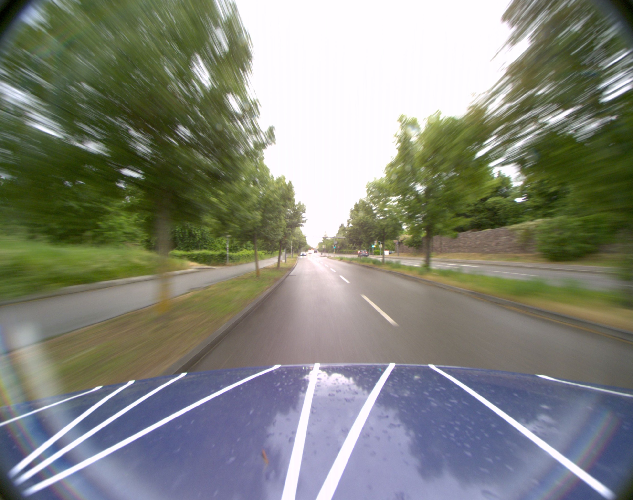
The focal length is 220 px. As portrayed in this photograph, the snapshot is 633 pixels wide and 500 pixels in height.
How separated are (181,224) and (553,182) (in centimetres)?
852

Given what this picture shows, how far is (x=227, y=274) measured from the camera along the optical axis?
14887 millimetres

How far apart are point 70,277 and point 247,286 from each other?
591cm

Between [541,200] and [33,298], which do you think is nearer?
[33,298]

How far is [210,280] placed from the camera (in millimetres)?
12014

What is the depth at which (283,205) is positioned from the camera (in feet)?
36.2

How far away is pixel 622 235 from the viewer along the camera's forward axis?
4607 mm

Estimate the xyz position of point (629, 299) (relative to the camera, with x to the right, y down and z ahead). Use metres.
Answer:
(6.27, 0.95, 4.47)

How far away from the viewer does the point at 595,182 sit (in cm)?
417

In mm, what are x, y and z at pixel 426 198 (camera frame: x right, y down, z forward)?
(6109, -3021, 12505)

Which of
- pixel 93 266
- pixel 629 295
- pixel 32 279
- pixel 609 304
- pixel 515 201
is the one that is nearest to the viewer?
pixel 629 295

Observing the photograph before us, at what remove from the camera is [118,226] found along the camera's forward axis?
58.7ft

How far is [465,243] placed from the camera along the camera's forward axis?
97.1 ft

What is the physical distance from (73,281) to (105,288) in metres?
0.90

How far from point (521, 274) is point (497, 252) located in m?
14.7

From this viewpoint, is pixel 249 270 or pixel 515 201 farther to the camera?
pixel 515 201

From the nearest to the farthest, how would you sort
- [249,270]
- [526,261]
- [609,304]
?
[609,304] < [249,270] < [526,261]

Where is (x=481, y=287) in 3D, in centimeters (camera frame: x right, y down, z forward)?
(576, 122, 781)

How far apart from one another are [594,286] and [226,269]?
20455 mm

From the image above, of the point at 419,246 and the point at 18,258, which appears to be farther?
the point at 419,246

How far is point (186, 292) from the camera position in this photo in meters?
8.55

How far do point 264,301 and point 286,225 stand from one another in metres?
10.6

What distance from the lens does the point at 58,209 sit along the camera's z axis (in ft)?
12.2
